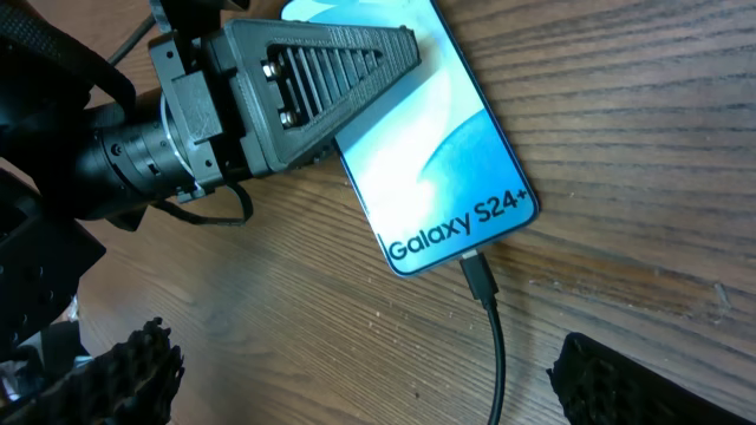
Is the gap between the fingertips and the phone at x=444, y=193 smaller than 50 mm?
No

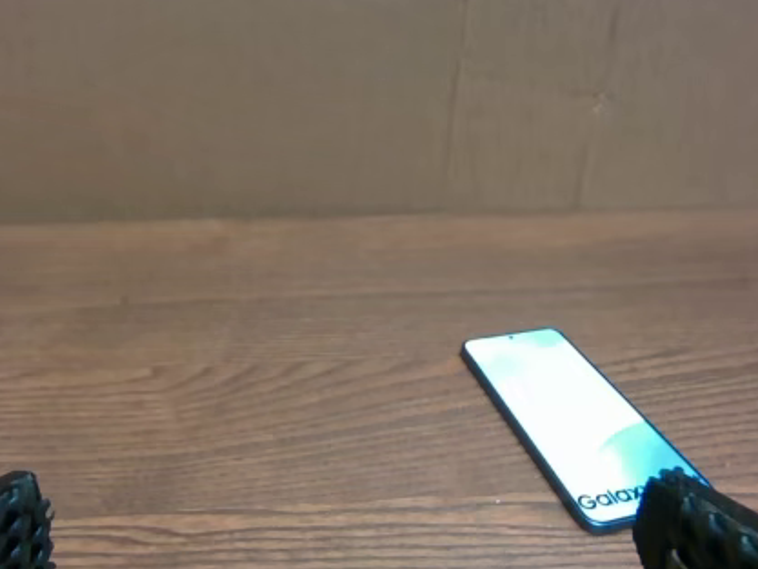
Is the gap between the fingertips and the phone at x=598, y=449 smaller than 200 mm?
No

